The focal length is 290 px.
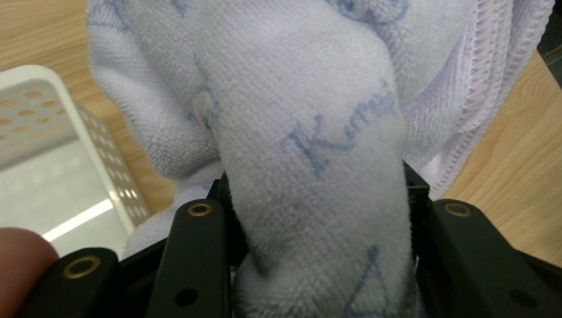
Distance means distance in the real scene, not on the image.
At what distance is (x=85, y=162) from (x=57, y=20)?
135mm

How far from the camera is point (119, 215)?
0.539ft

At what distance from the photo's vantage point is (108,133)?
0.778ft

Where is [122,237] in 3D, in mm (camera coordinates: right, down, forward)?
(-131, 65, 236)

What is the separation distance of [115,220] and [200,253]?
218 millimetres

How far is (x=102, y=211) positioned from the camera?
0.774ft

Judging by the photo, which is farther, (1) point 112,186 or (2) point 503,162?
(2) point 503,162

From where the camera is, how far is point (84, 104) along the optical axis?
0.25 metres

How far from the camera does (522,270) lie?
5.2cm

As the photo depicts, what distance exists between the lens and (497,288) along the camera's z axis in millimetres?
48

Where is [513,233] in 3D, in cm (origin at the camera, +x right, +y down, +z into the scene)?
(24.0, 7.7, 29.5)

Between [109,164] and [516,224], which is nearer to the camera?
[109,164]

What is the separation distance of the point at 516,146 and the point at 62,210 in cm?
44.4

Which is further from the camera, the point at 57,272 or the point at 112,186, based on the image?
the point at 112,186

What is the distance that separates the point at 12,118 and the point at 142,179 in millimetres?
94

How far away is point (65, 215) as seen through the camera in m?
0.23

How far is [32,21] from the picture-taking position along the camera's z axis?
255 millimetres
